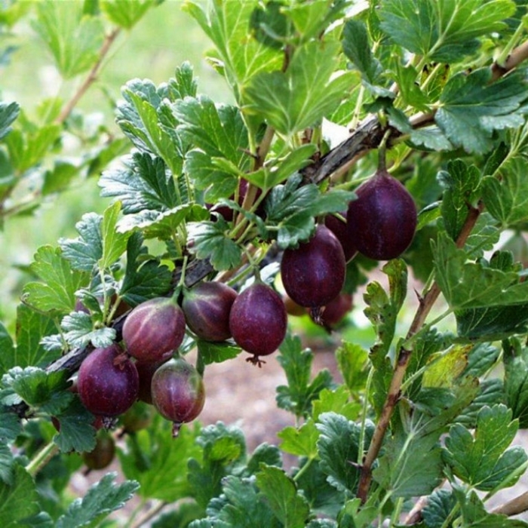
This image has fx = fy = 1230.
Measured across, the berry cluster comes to 4.6 centimetres.
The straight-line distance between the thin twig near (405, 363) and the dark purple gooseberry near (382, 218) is 4.2 centimetres.
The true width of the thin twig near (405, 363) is 0.3 centimetres.
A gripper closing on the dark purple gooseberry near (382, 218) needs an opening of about 1.9 centimetres.
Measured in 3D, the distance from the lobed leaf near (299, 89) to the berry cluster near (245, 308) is 6.4 centimetres.
